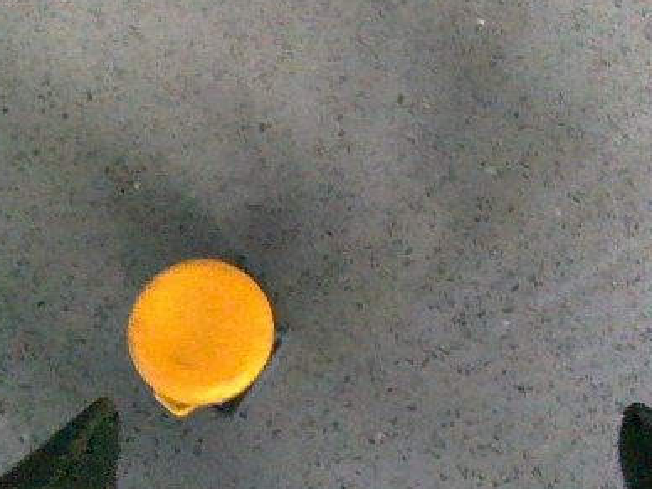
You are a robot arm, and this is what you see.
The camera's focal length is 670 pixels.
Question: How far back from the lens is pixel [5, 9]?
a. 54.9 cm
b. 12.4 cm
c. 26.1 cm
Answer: c

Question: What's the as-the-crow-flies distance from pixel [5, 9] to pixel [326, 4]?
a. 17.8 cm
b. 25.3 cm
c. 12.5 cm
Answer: c

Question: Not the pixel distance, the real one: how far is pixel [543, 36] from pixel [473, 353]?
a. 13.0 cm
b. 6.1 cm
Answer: a

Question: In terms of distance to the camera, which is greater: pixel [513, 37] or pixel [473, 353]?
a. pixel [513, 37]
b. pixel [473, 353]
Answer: a

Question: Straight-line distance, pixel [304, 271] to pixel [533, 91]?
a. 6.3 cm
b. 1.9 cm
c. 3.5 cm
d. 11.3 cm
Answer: d

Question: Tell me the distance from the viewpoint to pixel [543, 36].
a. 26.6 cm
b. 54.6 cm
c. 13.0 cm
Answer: a

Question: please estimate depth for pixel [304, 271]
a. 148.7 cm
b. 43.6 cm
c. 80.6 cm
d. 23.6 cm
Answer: d

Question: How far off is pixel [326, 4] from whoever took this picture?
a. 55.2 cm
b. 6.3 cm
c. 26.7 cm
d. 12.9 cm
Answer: c

